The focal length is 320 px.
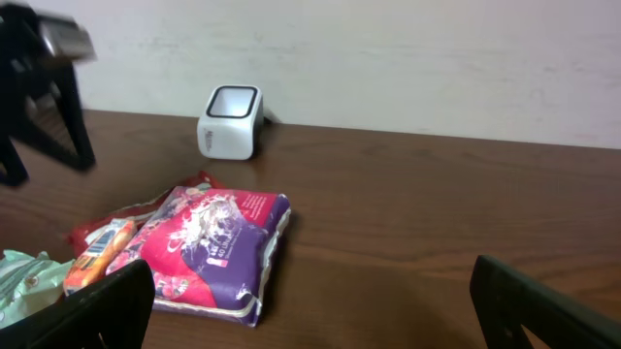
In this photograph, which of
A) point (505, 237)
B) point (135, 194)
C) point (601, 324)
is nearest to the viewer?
point (601, 324)

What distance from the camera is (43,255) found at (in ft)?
0.91

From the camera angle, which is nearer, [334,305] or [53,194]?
[334,305]

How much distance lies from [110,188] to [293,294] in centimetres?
31.2

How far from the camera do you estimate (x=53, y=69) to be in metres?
0.20

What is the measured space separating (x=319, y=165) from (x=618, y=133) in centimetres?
50.5

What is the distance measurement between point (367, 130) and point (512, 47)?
26.1 cm

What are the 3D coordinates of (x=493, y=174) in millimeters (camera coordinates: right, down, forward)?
(273, 1, 461)

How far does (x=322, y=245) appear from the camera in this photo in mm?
338

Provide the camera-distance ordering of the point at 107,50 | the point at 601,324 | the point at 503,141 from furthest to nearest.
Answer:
1. the point at 107,50
2. the point at 503,141
3. the point at 601,324

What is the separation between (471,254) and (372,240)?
10.2cm

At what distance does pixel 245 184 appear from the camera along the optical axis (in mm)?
439

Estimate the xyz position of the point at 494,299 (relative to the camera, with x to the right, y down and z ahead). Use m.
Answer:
(0.049, 0.033, 0.082)

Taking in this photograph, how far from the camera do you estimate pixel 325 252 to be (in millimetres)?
329

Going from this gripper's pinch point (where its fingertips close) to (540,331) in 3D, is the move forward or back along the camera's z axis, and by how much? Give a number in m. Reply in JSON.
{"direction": "back", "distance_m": 0.029}

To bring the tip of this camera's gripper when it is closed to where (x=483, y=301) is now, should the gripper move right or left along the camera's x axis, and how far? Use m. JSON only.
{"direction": "right", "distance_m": 0.049}

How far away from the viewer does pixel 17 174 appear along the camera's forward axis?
0.26 metres

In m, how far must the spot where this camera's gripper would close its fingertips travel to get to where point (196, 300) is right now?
0.17

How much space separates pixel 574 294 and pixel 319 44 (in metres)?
0.47

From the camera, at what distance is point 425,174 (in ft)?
1.51

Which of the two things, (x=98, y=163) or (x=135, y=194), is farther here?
(x=98, y=163)

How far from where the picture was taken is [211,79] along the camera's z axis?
608 millimetres

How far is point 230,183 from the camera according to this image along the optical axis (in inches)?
17.40

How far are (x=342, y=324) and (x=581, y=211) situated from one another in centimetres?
34.1

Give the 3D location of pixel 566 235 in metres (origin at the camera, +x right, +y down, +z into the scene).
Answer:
(0.289, 0.069, 0.348)

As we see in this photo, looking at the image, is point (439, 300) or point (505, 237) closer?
point (439, 300)

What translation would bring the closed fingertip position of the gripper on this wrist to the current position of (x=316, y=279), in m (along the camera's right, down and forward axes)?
(0.009, 0.067, 0.205)
